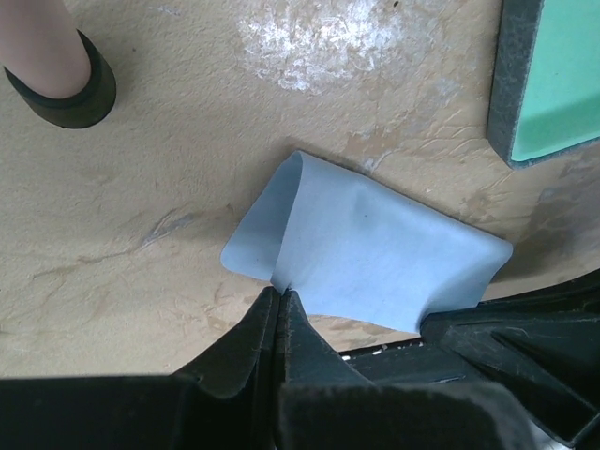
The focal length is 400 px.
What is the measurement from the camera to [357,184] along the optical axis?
5.82 inches

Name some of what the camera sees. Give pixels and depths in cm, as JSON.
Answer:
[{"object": "blue soft case", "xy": [367, 254], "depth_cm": 17.0}, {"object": "green-lined case", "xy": [592, 66], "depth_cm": 14.1}]

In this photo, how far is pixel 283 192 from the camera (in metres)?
0.144

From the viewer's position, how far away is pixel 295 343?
0.091m

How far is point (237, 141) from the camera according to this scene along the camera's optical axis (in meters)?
0.129

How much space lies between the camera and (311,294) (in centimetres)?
16.7

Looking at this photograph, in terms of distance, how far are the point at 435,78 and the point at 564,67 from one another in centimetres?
4.7

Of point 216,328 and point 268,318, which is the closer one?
point 268,318

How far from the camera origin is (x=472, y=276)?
0.203m

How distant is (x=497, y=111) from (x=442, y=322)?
0.110 meters

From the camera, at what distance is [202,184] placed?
137mm

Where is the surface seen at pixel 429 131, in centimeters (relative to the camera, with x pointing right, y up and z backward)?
(4.8, 3.4, -14.8)

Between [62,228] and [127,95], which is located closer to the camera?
[127,95]

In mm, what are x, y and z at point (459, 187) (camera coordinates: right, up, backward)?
(70, 16, -175)

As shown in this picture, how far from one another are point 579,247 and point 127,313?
257 mm

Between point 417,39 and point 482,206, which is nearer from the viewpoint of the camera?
point 417,39

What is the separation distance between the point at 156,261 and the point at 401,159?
10.3 centimetres

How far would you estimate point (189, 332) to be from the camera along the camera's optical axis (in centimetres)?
19.6
